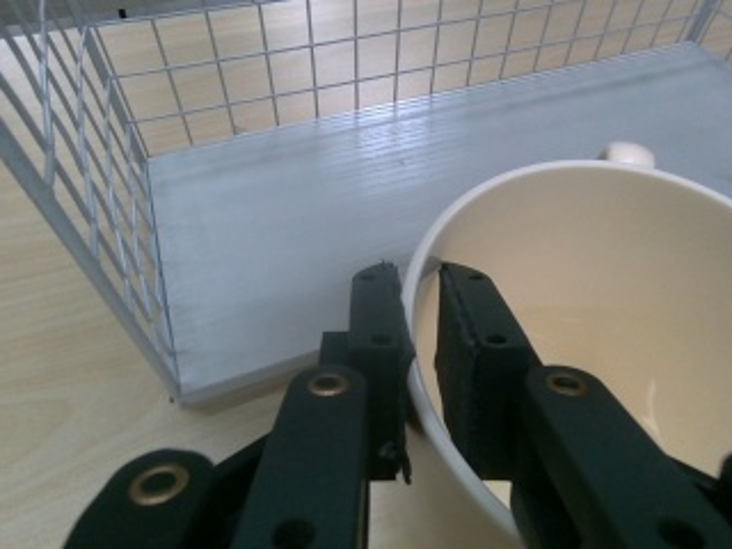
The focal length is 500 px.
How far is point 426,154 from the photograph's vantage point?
28.1cm

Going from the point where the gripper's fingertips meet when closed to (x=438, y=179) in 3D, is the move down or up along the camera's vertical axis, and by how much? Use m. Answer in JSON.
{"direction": "up", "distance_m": 0.059}

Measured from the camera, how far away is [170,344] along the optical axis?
0.20 meters

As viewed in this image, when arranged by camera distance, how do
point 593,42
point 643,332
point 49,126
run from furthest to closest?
point 593,42 > point 643,332 > point 49,126

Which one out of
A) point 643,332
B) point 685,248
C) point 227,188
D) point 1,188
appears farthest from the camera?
point 1,188

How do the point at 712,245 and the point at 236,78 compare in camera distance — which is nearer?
the point at 712,245

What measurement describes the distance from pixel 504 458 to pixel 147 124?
31.3 centimetres

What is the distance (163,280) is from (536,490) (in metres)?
0.20

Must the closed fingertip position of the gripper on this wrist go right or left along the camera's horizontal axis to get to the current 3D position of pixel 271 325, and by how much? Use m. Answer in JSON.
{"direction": "left", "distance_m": 0.050}

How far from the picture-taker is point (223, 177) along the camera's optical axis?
268 mm

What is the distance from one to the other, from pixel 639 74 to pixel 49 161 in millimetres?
356

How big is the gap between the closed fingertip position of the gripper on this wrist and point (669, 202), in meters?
0.09

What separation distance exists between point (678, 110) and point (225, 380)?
311 mm

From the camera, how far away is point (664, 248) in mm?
158

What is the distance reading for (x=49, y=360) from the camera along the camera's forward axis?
8.51 inches

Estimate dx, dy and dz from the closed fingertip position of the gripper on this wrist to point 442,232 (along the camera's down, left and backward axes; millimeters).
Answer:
(-18, -9, -10)

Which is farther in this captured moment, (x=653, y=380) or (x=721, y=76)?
(x=721, y=76)

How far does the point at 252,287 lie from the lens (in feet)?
0.73

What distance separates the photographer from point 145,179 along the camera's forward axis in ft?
0.89

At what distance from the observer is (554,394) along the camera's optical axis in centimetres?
6.8

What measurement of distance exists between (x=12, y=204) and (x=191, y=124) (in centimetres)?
11.0

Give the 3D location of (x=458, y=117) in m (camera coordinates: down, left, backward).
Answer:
(-0.095, -0.056, -0.302)

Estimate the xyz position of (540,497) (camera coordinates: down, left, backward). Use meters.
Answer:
(0.031, -0.024, -0.069)

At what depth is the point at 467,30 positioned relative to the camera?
39.1 centimetres

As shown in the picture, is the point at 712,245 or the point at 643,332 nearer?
the point at 712,245

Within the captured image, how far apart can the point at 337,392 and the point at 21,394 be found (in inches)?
7.82

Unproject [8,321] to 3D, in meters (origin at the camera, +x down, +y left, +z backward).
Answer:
(0.022, 0.166, -0.229)
